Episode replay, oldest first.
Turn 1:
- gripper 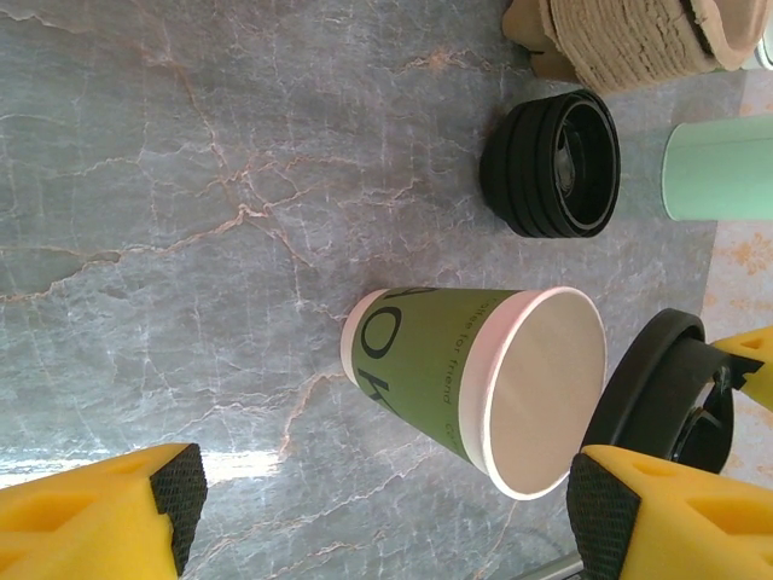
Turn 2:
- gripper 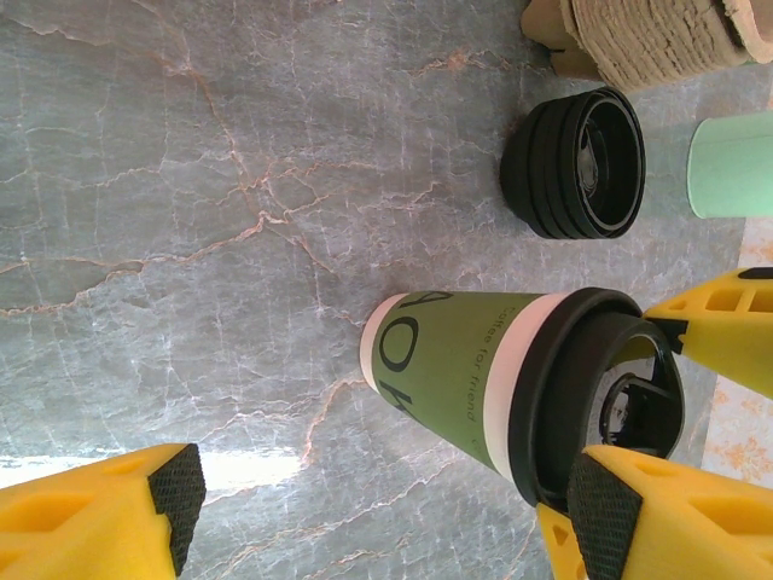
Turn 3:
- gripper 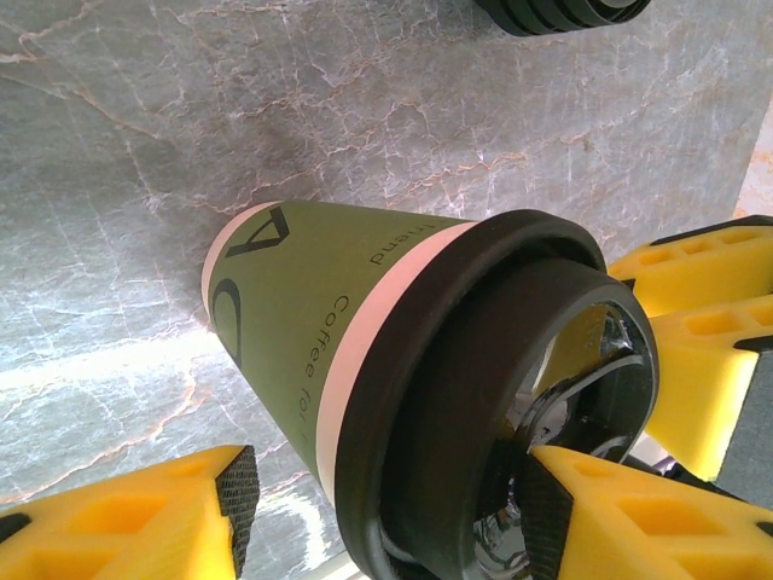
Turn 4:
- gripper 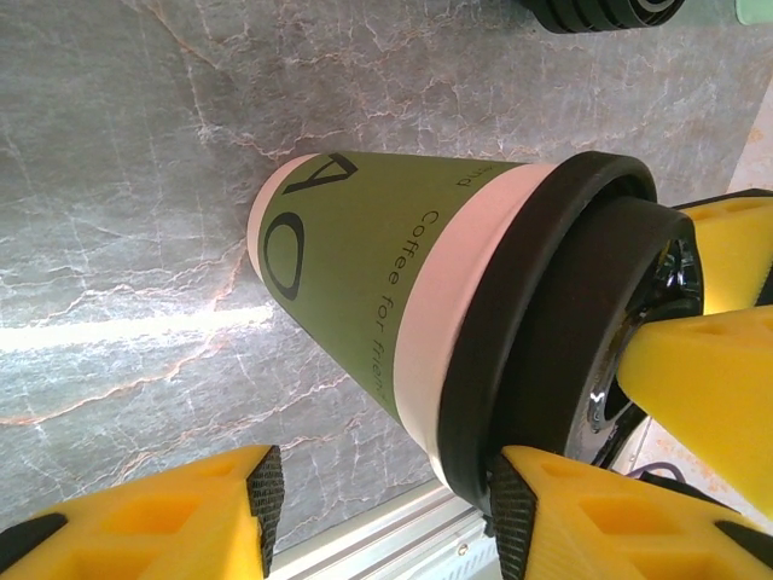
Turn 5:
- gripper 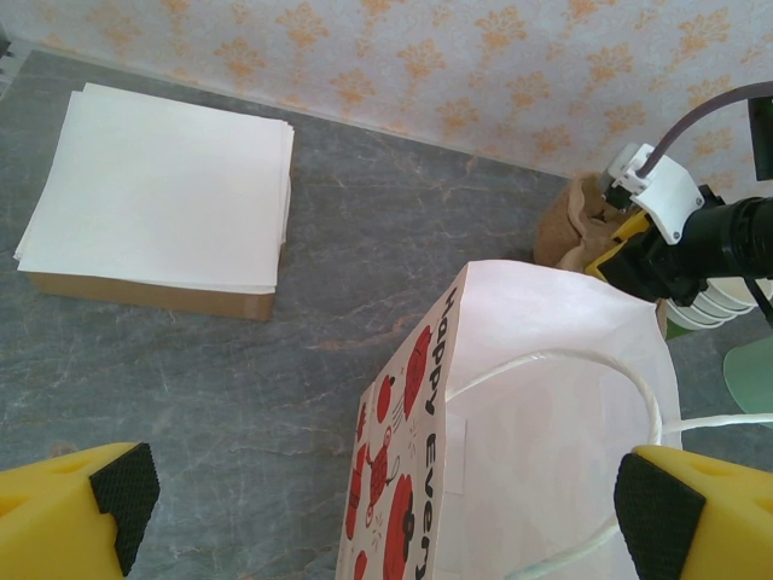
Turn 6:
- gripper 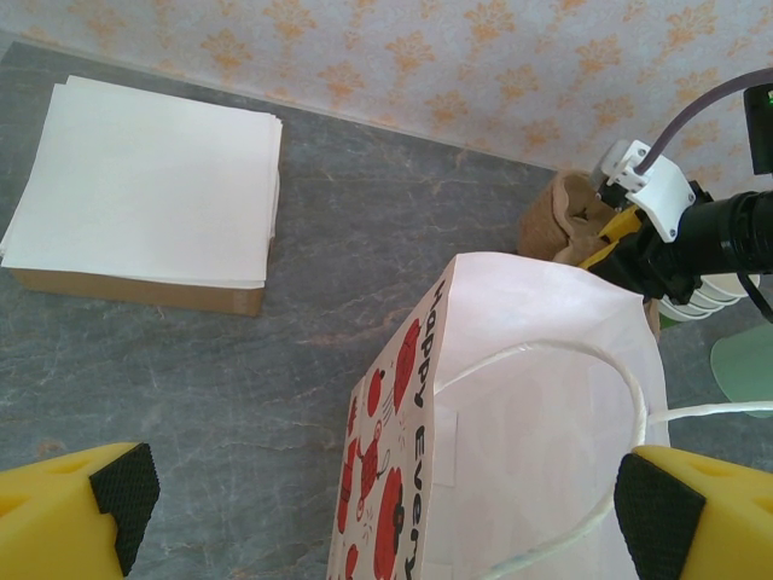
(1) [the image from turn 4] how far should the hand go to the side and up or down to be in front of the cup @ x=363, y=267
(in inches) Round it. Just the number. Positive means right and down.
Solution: [0, -1]
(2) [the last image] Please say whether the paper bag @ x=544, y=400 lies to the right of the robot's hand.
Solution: yes
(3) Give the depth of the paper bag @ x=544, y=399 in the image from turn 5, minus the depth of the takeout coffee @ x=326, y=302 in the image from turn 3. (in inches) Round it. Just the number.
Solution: 9
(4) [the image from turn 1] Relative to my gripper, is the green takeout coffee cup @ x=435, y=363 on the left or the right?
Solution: right
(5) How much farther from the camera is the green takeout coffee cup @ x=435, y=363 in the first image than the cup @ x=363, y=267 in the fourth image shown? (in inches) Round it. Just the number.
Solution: 3
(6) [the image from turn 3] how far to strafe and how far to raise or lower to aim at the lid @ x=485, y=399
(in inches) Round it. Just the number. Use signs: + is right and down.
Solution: [1, -1]
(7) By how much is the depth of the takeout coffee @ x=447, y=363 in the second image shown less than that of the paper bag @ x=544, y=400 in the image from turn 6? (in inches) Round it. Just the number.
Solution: 5
